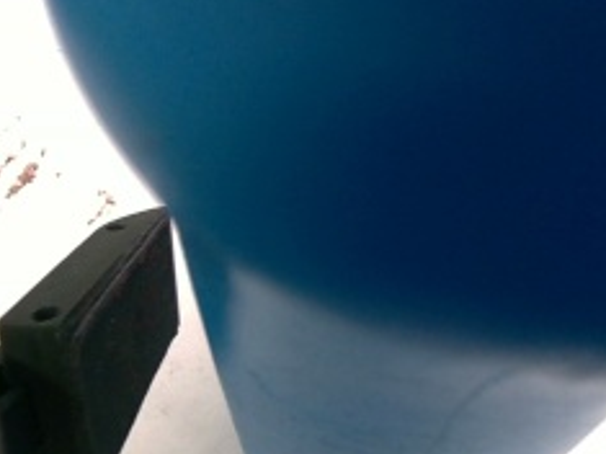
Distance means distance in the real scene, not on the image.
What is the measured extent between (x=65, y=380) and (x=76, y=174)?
161 mm

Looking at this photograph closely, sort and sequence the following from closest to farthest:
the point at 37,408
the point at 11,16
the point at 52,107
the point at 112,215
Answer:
the point at 37,408, the point at 112,215, the point at 52,107, the point at 11,16

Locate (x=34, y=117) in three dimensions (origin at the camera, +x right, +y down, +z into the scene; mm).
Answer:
(-107, -44, 226)

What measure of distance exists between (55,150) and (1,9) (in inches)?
3.79

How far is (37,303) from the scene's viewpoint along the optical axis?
0.225 feet

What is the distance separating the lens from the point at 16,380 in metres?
0.07

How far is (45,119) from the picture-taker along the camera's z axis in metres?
0.23

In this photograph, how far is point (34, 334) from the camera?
6.4 cm

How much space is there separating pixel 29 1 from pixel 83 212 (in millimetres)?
128

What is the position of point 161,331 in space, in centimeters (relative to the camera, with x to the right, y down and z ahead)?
(-2.3, 1.7, 9.3)

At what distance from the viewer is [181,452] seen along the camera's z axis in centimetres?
16.0

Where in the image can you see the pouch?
[452,158]

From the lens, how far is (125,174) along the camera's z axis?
211mm

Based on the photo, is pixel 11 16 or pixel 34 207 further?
pixel 11 16

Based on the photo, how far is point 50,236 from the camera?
0.20 metres

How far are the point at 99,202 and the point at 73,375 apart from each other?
0.15 metres

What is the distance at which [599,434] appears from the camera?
0.528 feet

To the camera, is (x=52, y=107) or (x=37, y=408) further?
(x=52, y=107)
